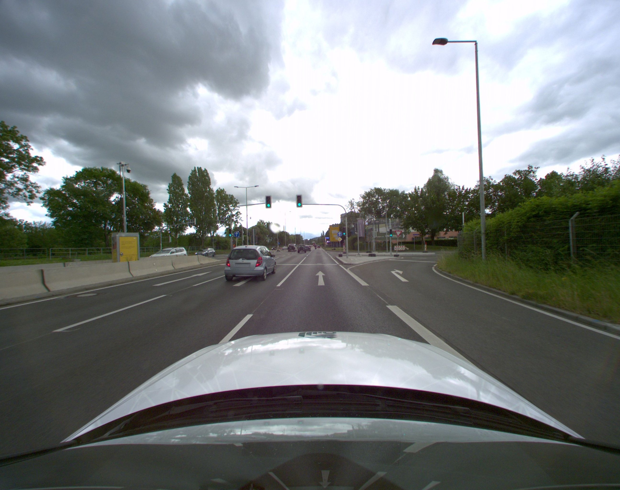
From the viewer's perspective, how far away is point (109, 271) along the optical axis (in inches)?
394

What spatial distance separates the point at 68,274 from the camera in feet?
27.2

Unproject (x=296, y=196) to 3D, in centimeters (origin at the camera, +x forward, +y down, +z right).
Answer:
(2423, -484, -181)

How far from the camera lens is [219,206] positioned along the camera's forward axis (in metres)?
68.2

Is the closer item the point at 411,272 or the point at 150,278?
the point at 150,278

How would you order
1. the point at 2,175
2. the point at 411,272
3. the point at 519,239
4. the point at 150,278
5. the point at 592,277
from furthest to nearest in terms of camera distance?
the point at 2,175 → the point at 411,272 → the point at 150,278 → the point at 519,239 → the point at 592,277

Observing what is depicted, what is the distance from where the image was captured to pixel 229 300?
6.58 m

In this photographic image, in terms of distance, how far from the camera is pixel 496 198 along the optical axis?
51.7 meters

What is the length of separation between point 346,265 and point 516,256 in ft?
32.4

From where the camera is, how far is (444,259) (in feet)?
43.2

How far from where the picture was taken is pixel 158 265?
13.3 metres

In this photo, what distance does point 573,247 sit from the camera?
7285 mm

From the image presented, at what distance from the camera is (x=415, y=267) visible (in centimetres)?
1537

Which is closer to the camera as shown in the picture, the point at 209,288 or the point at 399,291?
the point at 399,291

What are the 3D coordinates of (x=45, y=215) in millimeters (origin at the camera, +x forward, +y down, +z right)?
(32456, -3883, -37634)

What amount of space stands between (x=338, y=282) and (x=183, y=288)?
5.87m

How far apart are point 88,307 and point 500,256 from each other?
14.1m

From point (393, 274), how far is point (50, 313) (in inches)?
481

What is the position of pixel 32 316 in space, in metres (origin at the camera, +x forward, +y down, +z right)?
(5.20, 1.62, -6.30)

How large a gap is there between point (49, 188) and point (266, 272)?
4428 cm

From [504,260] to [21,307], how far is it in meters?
14.4

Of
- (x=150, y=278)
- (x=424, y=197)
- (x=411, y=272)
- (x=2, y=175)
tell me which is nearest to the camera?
(x=150, y=278)

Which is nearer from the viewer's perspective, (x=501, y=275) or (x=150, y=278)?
(x=501, y=275)
